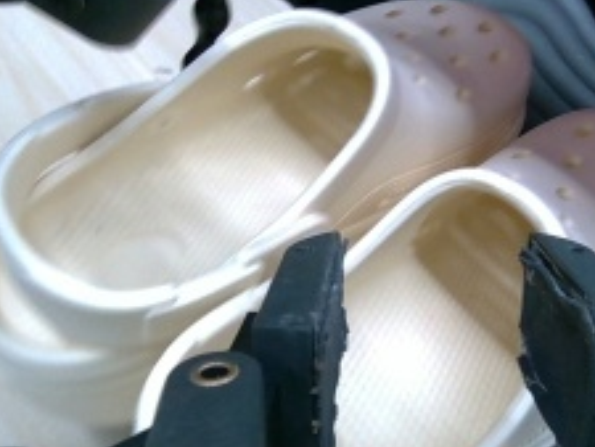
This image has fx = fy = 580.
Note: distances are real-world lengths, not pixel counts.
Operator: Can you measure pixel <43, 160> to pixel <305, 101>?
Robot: 104 mm
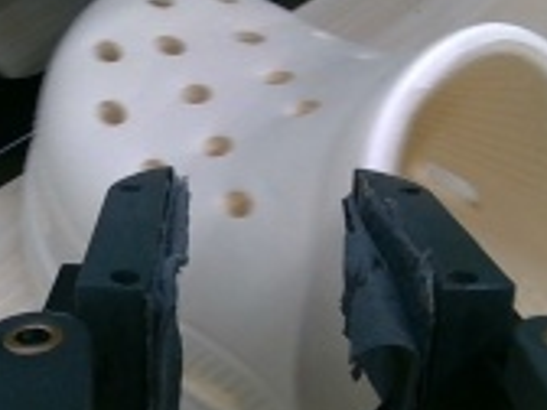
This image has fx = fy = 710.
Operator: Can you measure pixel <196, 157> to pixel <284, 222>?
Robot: 47 mm
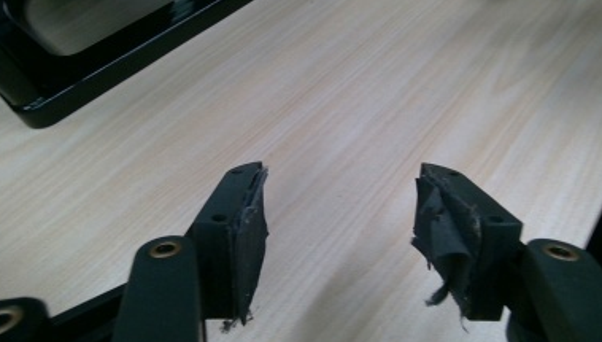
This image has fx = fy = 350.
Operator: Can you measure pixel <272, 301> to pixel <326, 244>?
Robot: 32 mm
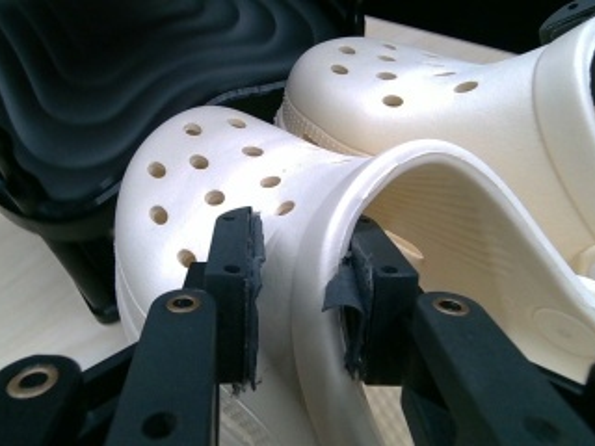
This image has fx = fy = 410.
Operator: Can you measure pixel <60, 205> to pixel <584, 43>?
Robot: 217 mm
